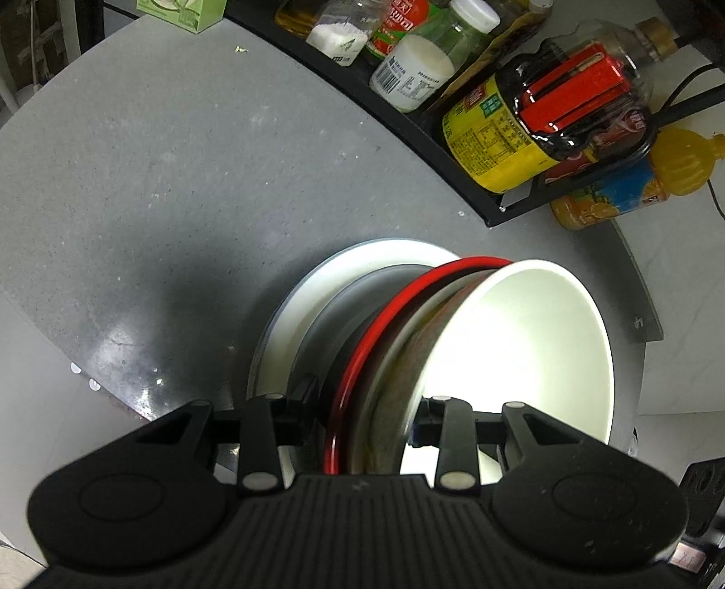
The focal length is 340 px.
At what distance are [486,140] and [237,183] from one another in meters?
0.197

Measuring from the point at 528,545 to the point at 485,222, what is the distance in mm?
317

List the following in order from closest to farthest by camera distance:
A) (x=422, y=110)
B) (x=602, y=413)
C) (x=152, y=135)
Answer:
(x=602, y=413) → (x=152, y=135) → (x=422, y=110)

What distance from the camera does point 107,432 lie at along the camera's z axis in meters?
0.136

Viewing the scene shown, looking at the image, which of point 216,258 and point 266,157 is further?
point 266,157

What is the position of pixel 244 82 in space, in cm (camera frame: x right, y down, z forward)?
(-9.3, -17.3, 20.7)

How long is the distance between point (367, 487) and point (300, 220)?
7.43 inches

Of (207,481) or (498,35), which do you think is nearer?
(207,481)

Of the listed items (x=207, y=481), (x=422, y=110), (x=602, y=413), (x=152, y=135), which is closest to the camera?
(x=207, y=481)

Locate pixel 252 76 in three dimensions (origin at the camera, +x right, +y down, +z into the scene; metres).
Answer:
(-0.089, -0.181, 0.211)

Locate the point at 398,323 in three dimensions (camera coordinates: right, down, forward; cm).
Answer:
(1.3, 0.7, 12.4)

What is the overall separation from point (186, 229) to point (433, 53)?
0.232 m

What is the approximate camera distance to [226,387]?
0.177m

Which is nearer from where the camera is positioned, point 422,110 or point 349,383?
point 349,383

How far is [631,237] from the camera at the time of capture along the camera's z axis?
431 mm

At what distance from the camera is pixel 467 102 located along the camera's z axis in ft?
0.805

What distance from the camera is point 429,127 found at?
11.18 inches

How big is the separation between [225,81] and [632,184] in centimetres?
43.8

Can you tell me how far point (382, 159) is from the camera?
26.3 cm

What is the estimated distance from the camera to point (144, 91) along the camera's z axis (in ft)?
0.542

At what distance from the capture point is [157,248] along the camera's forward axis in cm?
16.7

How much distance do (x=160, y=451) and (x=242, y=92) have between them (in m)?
0.247

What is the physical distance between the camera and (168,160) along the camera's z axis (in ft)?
0.570
